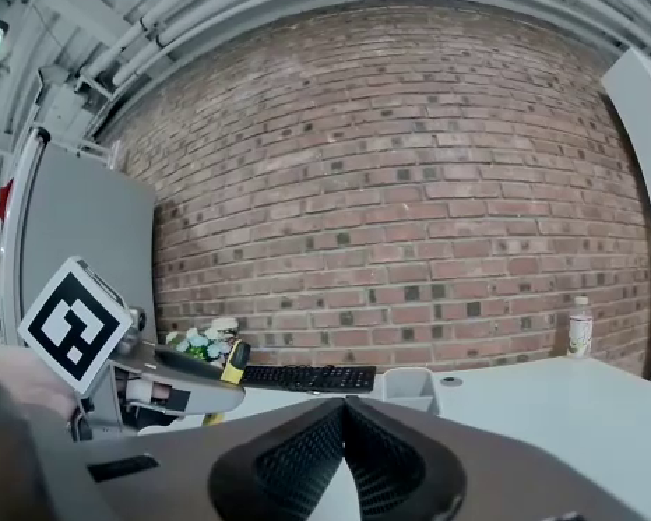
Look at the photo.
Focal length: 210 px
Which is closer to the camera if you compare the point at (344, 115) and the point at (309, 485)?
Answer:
point at (309, 485)
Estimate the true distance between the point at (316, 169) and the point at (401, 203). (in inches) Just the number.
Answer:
11.2
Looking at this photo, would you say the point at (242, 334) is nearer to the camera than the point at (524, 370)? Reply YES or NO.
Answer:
NO.
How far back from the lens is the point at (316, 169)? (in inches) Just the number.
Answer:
26.0
